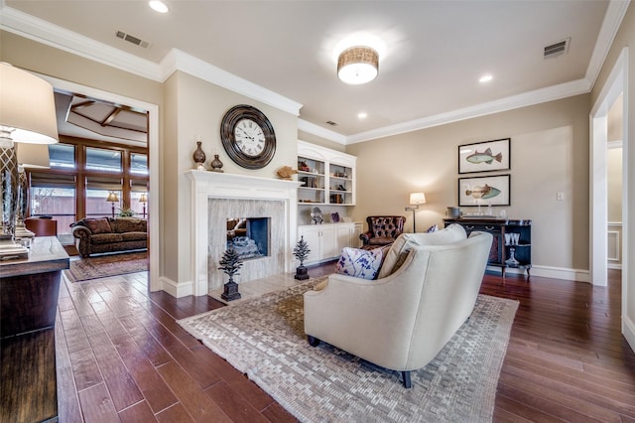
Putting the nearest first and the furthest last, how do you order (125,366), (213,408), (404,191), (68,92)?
1. (213,408)
2. (125,366)
3. (68,92)
4. (404,191)

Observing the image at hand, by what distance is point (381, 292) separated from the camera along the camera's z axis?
1.57m

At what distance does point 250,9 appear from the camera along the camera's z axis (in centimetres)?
242

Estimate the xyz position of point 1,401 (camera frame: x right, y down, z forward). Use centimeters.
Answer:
(-88, 53, 73)

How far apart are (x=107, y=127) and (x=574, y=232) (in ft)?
30.8

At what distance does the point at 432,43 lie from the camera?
2840 millimetres

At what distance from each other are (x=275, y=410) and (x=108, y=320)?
2.10m

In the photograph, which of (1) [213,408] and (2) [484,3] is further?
(2) [484,3]

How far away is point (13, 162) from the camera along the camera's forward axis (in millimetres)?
1183

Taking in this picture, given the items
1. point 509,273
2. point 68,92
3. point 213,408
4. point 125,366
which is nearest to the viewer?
point 213,408

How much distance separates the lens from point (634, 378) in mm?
1699

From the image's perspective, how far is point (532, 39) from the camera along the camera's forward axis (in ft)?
9.21

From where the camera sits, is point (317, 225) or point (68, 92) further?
point (317, 225)

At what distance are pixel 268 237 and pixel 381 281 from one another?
290 cm

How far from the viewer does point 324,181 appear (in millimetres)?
5570

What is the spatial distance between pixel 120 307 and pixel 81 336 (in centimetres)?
64

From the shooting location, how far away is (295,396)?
4.99 feet

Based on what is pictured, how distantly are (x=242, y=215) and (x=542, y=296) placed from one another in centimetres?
405

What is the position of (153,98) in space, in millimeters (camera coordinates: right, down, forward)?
(-2130, -1461, 3389)

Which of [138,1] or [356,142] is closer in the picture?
[138,1]

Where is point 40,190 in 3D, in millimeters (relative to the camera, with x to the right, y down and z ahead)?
(-6941, -534, 6539)

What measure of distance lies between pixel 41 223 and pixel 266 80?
544 centimetres

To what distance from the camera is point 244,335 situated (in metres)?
2.23
